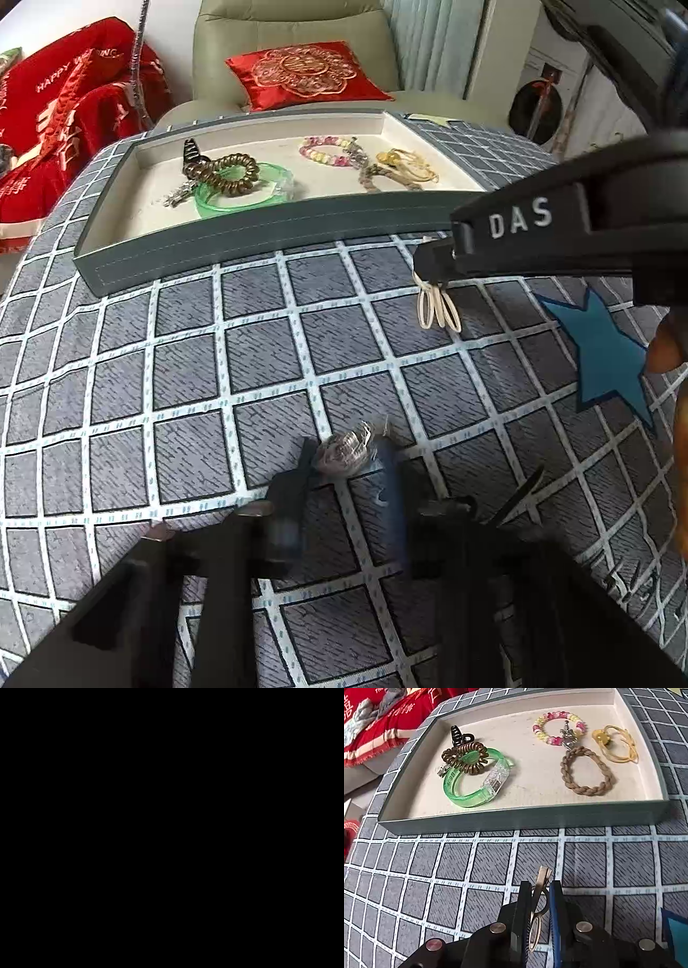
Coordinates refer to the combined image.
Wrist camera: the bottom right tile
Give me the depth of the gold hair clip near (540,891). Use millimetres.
Approx. 127 millimetres
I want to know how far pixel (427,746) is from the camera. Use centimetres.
Approx. 29.1 centimetres
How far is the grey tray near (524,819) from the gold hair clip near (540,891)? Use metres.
Approx. 0.060 metres
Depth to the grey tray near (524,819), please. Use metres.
Approx. 0.163 metres
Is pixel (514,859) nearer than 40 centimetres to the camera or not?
Yes
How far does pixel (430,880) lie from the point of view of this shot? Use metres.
Approx. 0.188 metres
